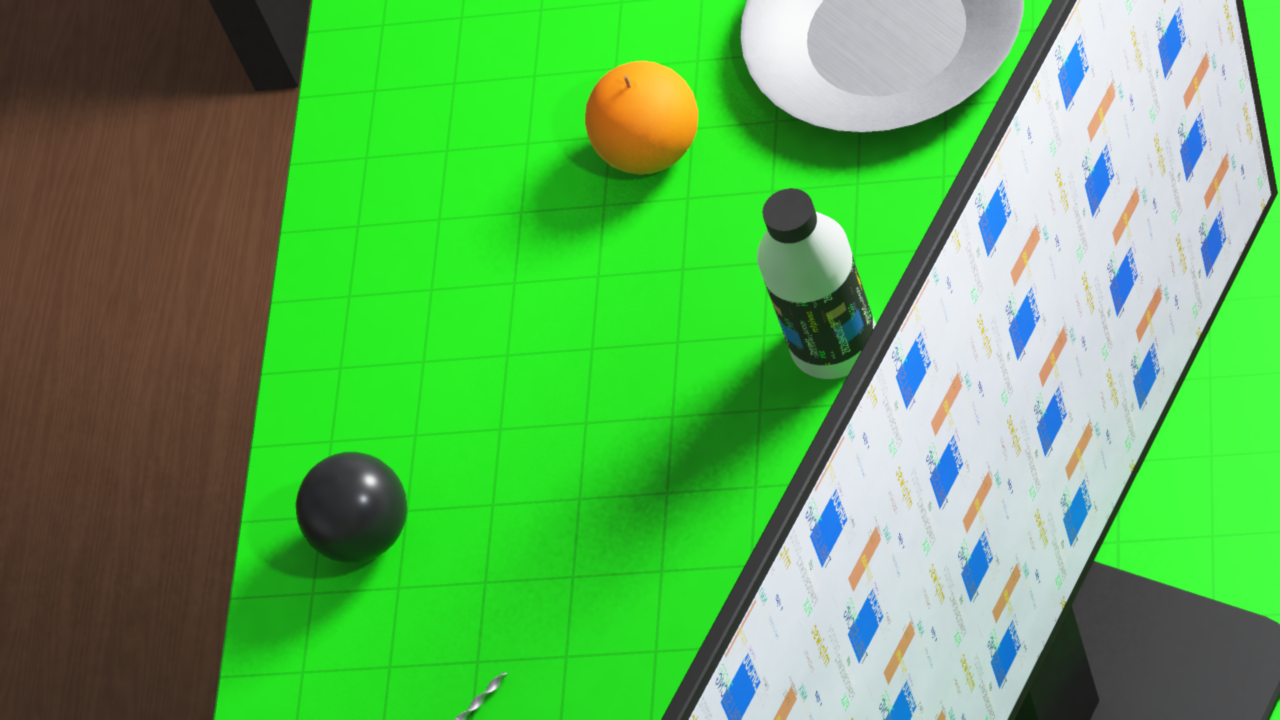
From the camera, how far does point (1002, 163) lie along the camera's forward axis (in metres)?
1.903

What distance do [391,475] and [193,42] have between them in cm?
149.4

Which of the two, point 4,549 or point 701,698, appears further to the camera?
point 4,549

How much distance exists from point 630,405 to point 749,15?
0.284m

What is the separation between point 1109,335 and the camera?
2098 millimetres

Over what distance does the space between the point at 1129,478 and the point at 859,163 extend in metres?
0.413

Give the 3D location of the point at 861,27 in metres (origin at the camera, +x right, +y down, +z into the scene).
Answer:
(0.140, -0.211, 2.591)

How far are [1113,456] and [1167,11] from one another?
25.3 cm

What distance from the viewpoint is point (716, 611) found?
7.820 feet

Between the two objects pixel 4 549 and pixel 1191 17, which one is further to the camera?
pixel 4 549

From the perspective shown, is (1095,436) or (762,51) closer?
(1095,436)

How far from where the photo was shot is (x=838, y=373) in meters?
2.449

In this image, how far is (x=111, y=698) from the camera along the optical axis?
11.377 ft

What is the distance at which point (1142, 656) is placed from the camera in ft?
7.515

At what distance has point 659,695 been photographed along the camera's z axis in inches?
92.96

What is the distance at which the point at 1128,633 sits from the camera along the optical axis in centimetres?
230.1

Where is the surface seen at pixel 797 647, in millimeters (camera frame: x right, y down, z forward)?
(71, 130, 1848)

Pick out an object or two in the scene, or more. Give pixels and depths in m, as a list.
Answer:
- bottle (813, 285): 2.375 m
